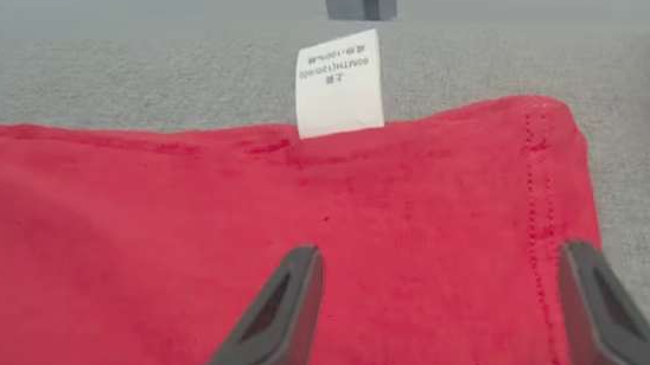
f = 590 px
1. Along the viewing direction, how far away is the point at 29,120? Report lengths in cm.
Seen from the camera, the point at 29,120 lies at a depth of 24 centimetres.
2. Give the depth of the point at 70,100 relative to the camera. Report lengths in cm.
The point at 70,100 lies at roughly 25 centimetres from the camera.
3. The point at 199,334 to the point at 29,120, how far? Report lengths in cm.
The estimated distance from the point at 29,120 to the point at 199,334 is 14 centimetres.
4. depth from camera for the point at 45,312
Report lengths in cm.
The distance from the camera to the point at 45,312 is 15 centimetres.
